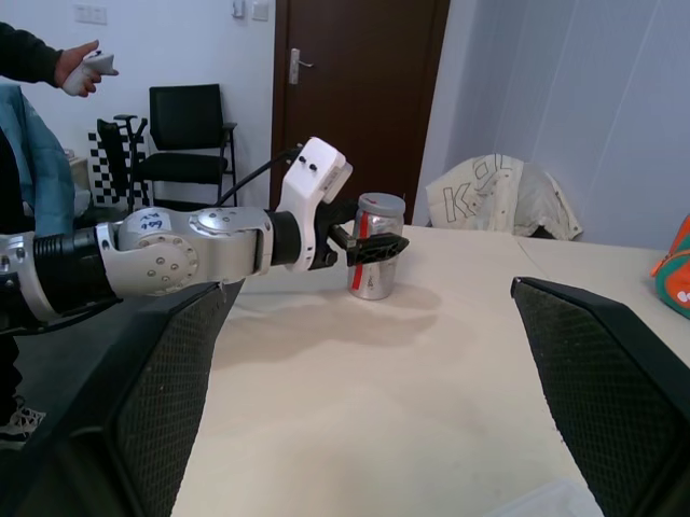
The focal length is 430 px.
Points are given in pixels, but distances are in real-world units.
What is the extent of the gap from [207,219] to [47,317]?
0.124m

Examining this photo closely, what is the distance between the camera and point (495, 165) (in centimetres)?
126.2

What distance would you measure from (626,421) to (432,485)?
0.233 m

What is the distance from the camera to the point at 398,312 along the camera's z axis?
1.485 ft

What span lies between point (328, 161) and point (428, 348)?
0.644 ft

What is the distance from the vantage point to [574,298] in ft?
0.265

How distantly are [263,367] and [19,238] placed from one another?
19.7cm

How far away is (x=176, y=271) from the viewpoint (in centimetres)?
29.6

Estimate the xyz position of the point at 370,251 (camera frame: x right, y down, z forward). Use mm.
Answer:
(30, -6, 411)

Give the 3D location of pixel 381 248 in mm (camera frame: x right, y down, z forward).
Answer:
(40, -9, 411)

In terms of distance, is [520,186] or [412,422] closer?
[412,422]

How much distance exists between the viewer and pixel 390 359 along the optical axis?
38.1 centimetres

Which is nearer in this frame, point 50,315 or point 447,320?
point 50,315

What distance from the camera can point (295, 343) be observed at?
391 mm

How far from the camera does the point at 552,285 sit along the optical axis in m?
0.093

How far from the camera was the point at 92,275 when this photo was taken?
0.282m

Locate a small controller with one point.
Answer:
(81,67)

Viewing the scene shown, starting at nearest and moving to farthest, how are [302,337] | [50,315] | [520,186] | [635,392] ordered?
[635,392], [50,315], [302,337], [520,186]
